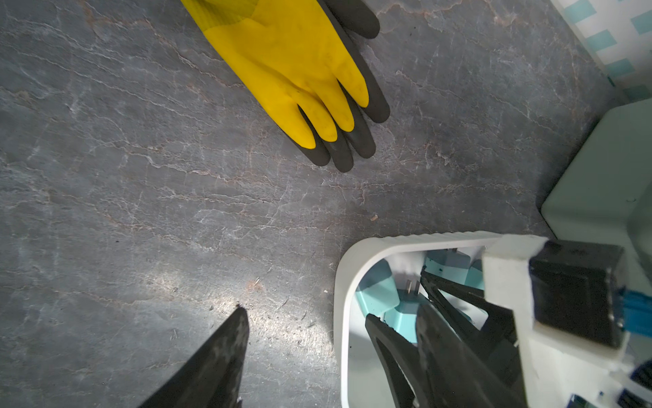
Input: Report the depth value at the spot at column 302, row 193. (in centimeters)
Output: 22.4
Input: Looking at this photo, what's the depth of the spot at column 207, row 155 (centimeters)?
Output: 19.8
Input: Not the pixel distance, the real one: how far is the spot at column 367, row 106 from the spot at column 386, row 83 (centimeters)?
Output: 5.1
